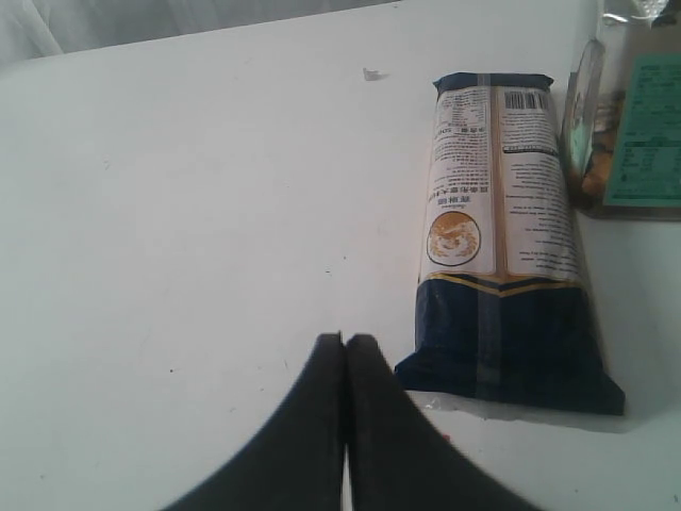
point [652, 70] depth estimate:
25.5 cm
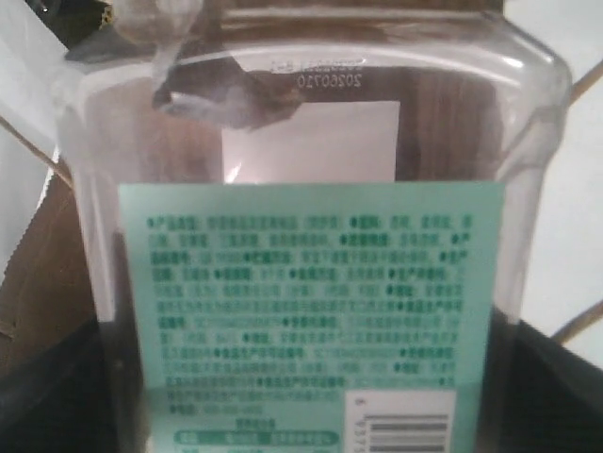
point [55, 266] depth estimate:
23.7 cm
